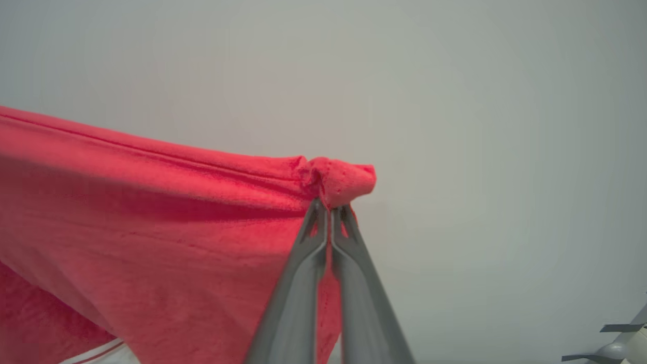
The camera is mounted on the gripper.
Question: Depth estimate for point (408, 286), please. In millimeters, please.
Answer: It's 342 millimeters away.

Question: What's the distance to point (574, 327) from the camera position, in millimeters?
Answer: I'd estimate 368 millimeters.

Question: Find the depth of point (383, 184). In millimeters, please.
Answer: 276 millimeters from the camera.

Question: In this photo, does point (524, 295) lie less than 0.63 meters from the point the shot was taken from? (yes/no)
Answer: yes

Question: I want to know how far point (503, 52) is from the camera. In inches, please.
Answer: Estimated at 8.3 inches.

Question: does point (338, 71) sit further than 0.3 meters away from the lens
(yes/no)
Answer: no

